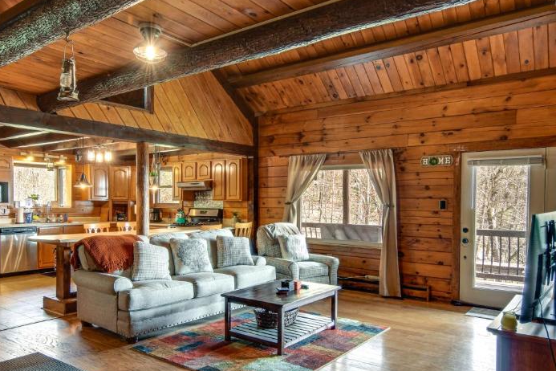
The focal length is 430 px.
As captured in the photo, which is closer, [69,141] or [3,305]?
[3,305]

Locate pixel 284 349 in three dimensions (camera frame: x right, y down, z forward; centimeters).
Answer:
(5, 145, 371)

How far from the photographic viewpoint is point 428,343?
409cm

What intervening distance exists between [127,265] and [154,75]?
1959 mm

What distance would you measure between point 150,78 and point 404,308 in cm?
403

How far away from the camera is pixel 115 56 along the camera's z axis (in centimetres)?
438

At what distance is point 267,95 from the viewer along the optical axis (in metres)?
7.26

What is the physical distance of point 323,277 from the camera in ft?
19.5

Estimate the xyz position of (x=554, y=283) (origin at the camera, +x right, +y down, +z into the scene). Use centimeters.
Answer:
(177, 63, 285)

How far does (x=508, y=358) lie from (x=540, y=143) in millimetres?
3473

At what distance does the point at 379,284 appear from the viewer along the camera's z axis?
20.4 ft

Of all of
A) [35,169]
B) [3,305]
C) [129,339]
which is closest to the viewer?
[129,339]

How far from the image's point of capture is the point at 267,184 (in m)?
7.60

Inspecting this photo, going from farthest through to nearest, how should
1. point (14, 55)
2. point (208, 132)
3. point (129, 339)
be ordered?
point (208, 132) → point (129, 339) → point (14, 55)

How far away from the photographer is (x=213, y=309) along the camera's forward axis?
469 centimetres

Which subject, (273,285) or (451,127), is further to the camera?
(451,127)

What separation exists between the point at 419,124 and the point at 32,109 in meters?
4.84

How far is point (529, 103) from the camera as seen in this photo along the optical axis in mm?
5393

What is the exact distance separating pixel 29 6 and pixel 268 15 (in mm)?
2845

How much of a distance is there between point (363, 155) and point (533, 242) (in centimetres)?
413

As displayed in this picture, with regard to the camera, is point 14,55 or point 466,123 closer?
point 14,55

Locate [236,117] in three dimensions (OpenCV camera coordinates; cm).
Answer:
(-72, -114, 738)

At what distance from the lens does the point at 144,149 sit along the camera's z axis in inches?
232
